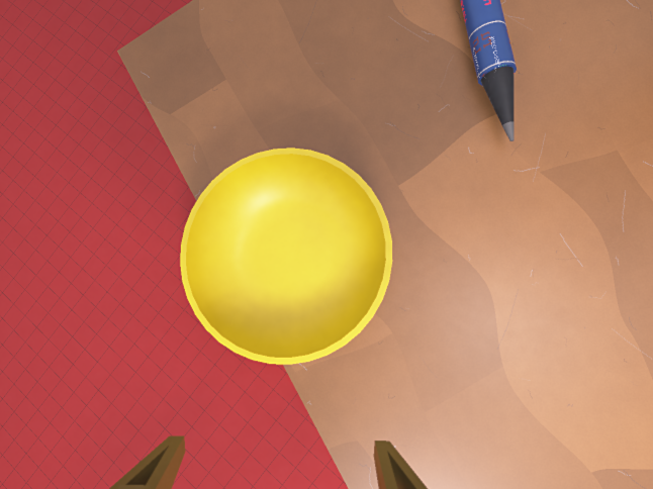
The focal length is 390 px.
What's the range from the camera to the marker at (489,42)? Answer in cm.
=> 20.2 centimeters
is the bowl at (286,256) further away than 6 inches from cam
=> yep
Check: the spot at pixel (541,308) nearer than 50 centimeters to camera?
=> yep
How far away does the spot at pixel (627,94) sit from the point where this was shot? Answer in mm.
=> 208 millimeters
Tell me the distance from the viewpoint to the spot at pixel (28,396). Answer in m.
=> 0.230 meters
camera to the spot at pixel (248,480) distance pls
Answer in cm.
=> 20.7 centimeters
